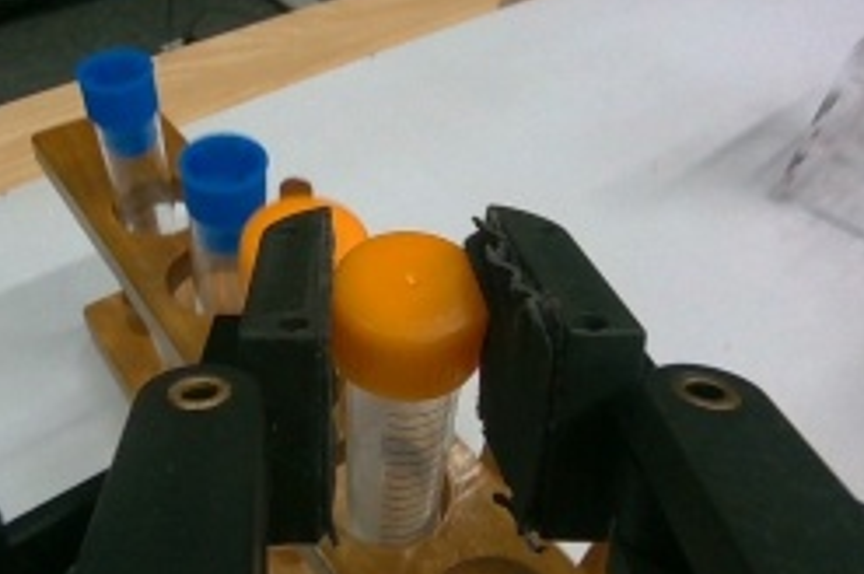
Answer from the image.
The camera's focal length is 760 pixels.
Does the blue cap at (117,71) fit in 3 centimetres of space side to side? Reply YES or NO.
YES
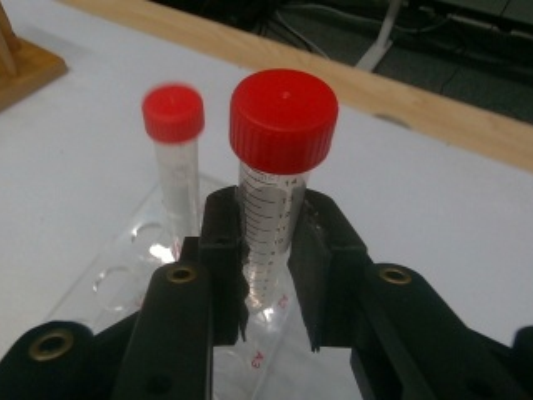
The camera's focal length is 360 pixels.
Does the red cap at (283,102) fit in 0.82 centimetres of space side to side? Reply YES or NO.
NO
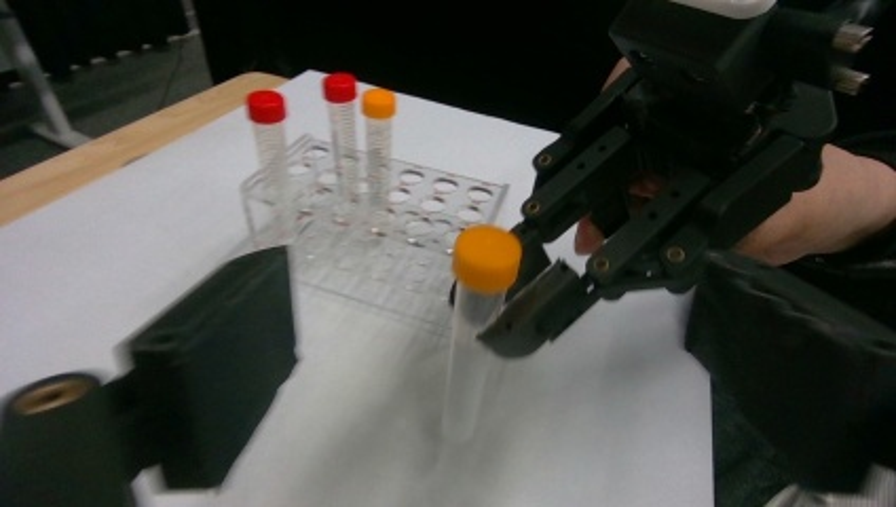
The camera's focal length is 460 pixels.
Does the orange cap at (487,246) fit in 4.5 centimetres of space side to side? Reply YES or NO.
YES
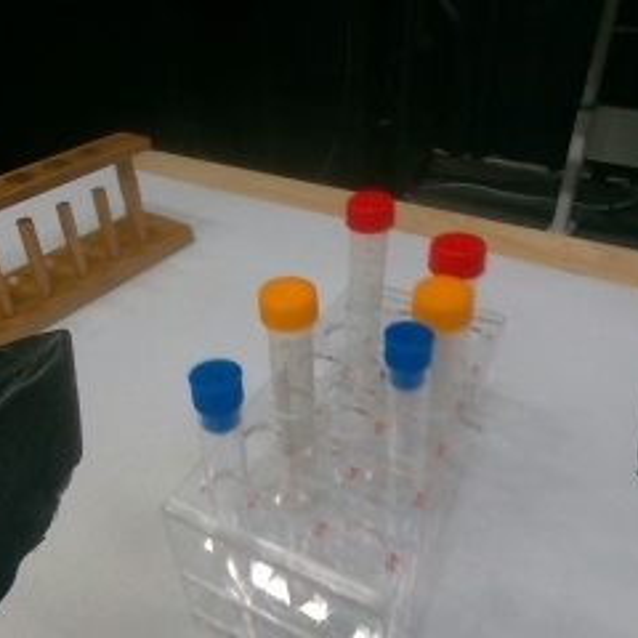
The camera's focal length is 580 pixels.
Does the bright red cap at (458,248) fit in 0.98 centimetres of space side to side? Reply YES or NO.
NO
